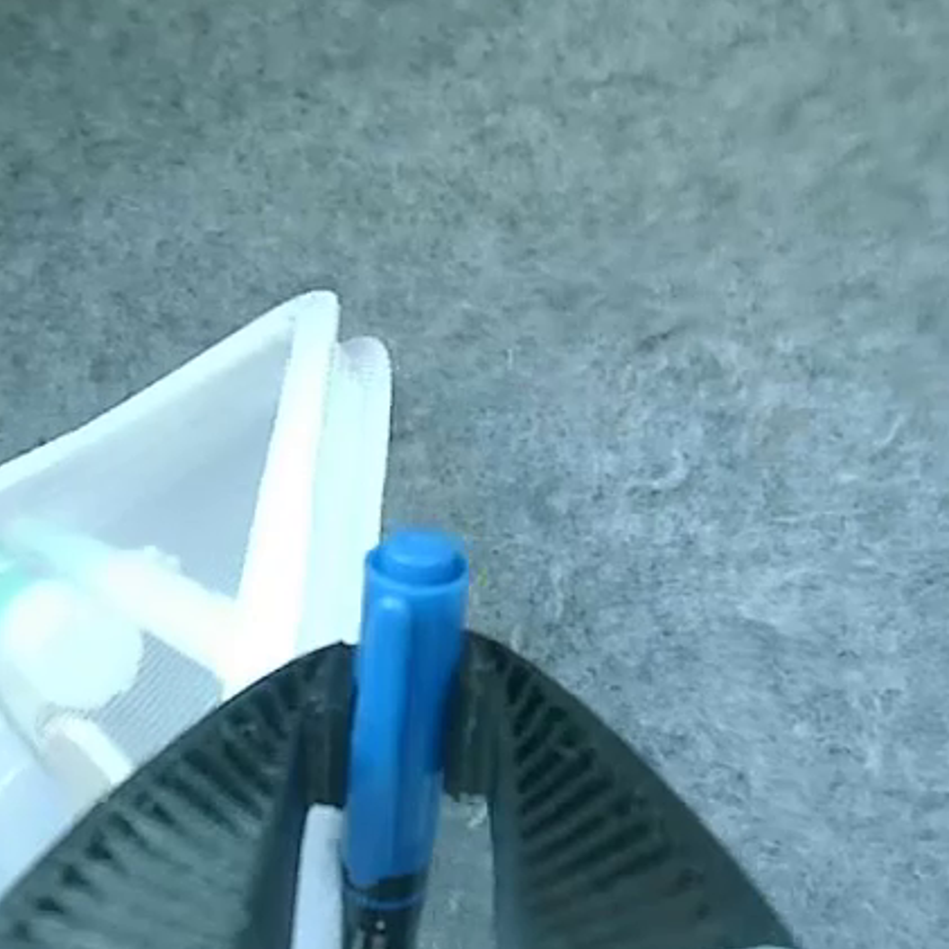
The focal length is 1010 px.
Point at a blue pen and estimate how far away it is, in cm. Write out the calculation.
Location: (415, 584)
Opposite edges: (349, 771), (441, 781)
Apparent size = sqrt((441 - 349)^2 + (781 - 771)^2) = 93 px
True size: about 1.1 cm
Distance = focal length * true size / apparent size = 1010 * 1.1 / 93 = 11.9 cm
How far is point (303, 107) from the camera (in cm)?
26.3
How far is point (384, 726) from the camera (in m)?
0.118
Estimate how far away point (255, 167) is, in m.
0.269
